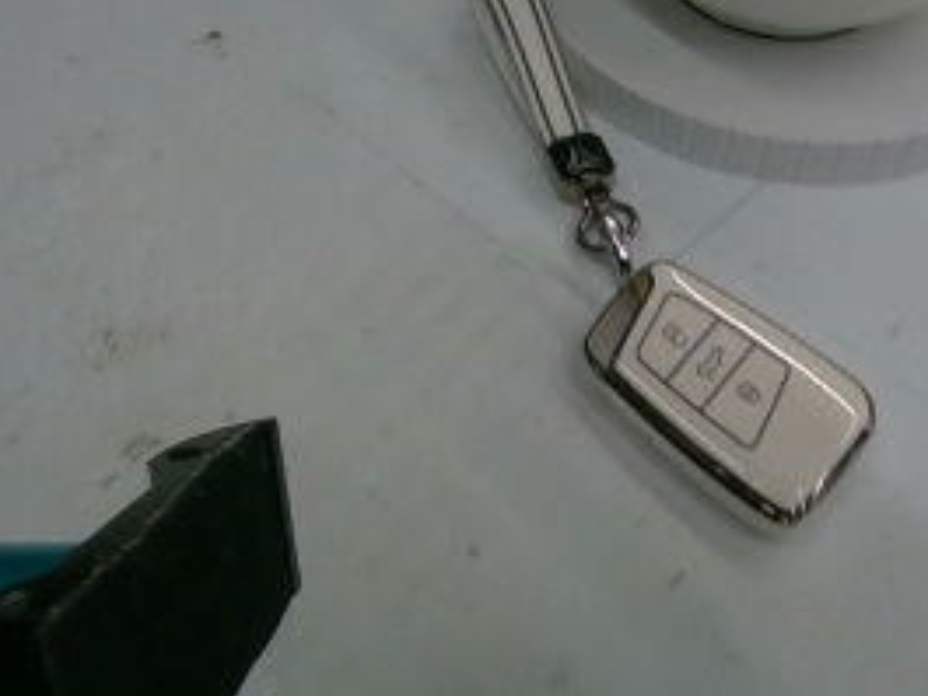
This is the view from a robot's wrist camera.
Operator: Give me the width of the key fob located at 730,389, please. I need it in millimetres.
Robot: 38
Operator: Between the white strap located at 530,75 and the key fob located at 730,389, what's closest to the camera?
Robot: key fob
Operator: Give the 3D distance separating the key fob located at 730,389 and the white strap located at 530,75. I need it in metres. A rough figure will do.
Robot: 0.11
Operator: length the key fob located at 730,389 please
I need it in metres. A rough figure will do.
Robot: 0.06
